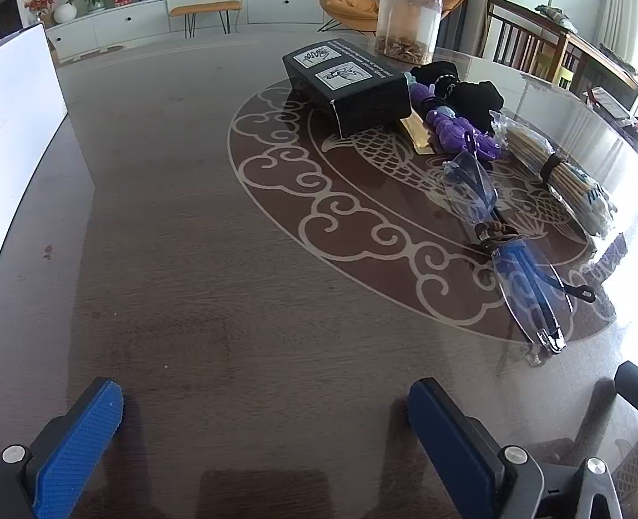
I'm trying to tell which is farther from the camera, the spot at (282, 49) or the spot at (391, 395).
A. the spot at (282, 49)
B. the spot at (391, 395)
A. the spot at (282, 49)
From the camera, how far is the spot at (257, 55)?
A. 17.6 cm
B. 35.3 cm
B. 35.3 cm
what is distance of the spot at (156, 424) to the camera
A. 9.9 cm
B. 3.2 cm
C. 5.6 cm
A. 9.9 cm
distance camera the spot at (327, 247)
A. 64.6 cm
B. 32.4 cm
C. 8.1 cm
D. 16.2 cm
D. 16.2 cm
